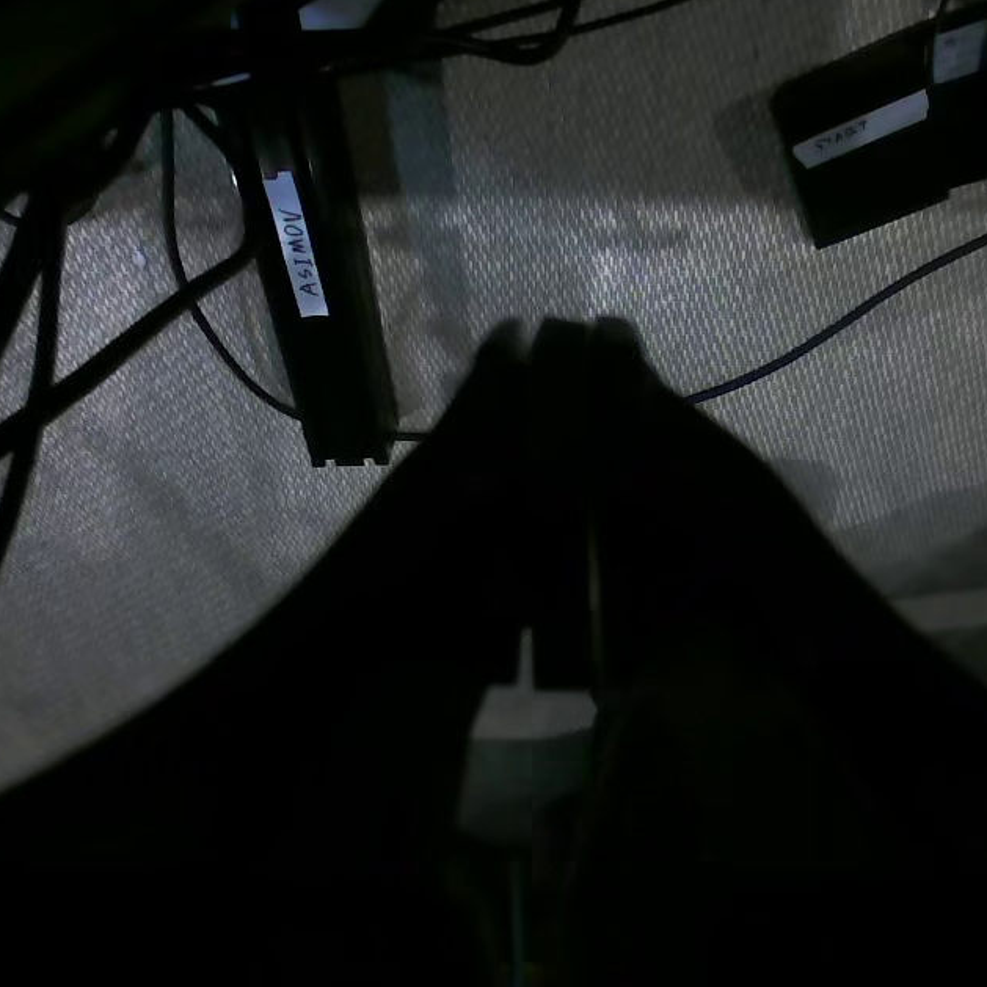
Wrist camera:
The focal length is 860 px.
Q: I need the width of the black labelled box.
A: approx. 2.5 inches
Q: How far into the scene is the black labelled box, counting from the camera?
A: approx. 19.7 inches
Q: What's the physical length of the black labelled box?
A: approx. 8.9 inches
